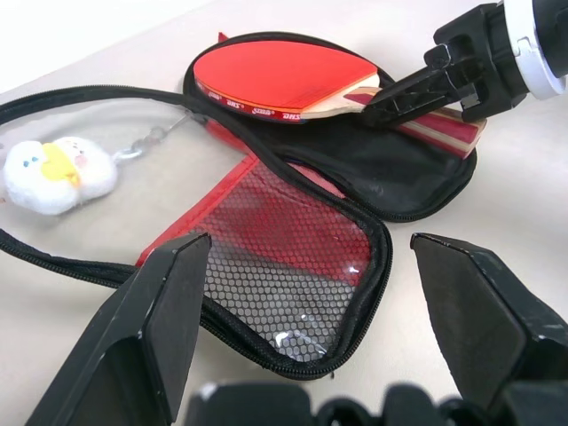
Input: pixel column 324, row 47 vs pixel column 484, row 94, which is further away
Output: Pixel column 324, row 47
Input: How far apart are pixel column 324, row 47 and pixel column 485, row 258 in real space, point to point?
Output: About 12.1 inches
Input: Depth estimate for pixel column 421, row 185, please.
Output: About 9.6 inches
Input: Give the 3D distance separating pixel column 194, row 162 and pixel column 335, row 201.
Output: About 4.6 inches
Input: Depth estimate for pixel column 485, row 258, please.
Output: About 2.9 inches
